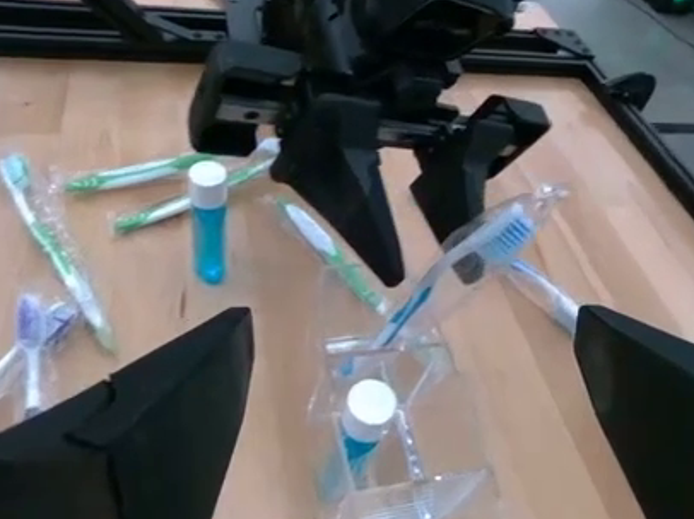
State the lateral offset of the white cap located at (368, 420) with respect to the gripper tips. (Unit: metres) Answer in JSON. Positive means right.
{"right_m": -0.012}

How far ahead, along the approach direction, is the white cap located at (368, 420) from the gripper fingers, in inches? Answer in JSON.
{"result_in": 4.2}

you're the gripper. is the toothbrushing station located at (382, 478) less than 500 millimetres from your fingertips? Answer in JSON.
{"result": true}

